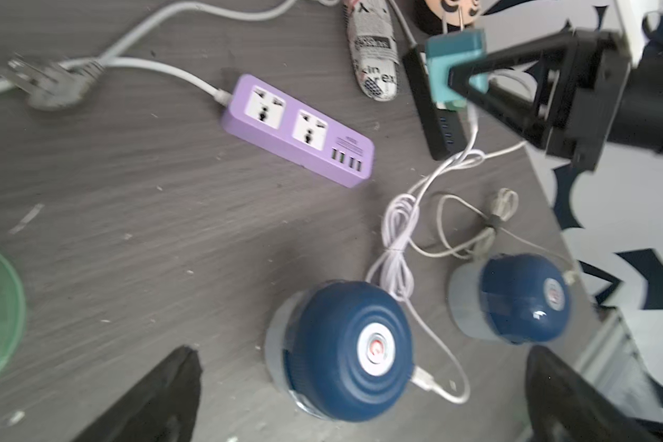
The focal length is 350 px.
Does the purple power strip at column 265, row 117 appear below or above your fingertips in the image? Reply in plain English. The purple power strip at column 265, row 117 appears above the fingertips in the image.
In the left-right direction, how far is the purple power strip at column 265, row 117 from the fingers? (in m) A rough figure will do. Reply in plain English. Roughly 0.08 m to the left for the purple power strip.
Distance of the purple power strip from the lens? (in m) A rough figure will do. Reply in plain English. 0.34 m or so.
